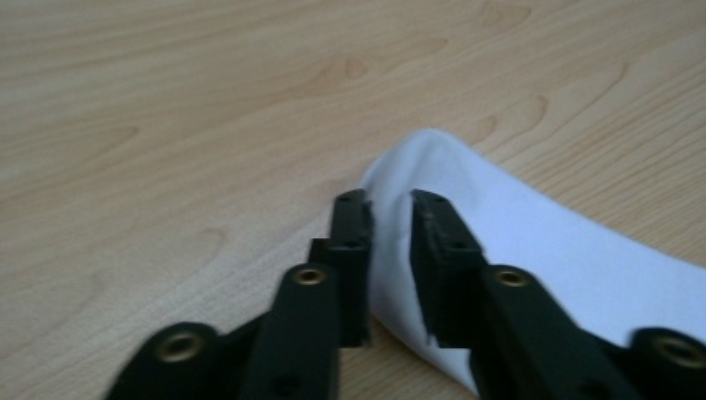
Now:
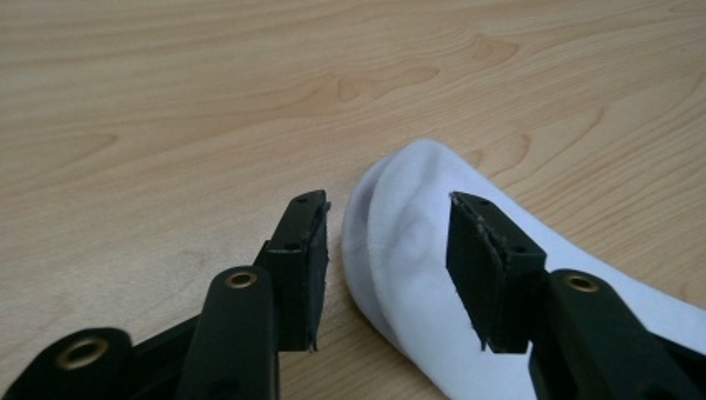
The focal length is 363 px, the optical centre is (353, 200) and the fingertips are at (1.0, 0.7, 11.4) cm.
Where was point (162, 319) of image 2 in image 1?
[188, 293]
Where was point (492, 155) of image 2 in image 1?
[507, 120]
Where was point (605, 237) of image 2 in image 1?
[635, 194]
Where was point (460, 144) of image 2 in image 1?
[472, 111]
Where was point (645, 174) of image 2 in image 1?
[677, 126]
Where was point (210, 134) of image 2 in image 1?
[225, 119]
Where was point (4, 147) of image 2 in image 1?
[39, 145]
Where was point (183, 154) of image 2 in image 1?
[201, 140]
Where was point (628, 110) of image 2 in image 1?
[655, 63]
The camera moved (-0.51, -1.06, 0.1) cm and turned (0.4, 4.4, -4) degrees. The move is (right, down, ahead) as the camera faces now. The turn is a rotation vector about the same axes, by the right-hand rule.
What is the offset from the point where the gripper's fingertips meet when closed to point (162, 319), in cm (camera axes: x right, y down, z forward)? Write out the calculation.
Same point in image 1: (188, 293)
Lens distortion: small
With the camera's turn undone = (188, 293) rotated by (-0.4, -4.4, 4) degrees = (146, 286)
Shift in y = 286 - 319 = -33 px
Pixels from centre = 286 - 200 = 86 px
Depth = (focal length · move down - pixels from centre · move ahead) / shift = (363 · (-1.06) - 86 · 0.1) / (-33) = (-384.78 - 8.6) / (-33) = -393.38 / (-33) = 11.9 cm
Right of the camera = (x - centre x) · depth / focal length = (162 - 353) · 11.9 / 363 = -6.3 cm
Down from the camera = (y - centre y) · depth / focal length = (319 - 200) · 11.9 / 363 = 3.9 cm
Offset = (right, down, depth) - fingertips = (-6.3, 3.9, 11.9) - (1.0, 0.7, 11.4) = (-7.3, 3.2, 0.5) cm
Is that point where the fingertips would close? no
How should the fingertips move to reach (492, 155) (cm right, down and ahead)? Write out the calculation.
Same point in image 1: (507, 120)
Lens distortion: small
With the camera's turn undone = (507, 120) rotated by (-0.4, -4.4, 4) degrees = (480, 135)
Shift in y = 135 - 155 = -20 px
Pixels from centre = 135 - 200 = -65 px
Depth = (focal length · move down - pixels from centre · move ahead) / shift = (363 · (-1.06) - (-65) · 0.1) / (-20) = (-384.78 - (-6.5)) / (-20) = -378.28 / (-20) = 18.9 cm
Right of the camera = (x - centre x) · depth / focal length = (492 - 353) · 18.9 / 363 = 7.2 cm
Down from the camera = (y - centre y) · depth / focal length = (155 - 200) · 18.9 / 363 = -2.3 cm
Offset = (right, down, depth) - fingertips = (7.2, -2.3, 18.9) - (1.0, 0.7, 11.4) = (6.2, -3.0, 7.5) cm
Is that point where the fingertips would close? no
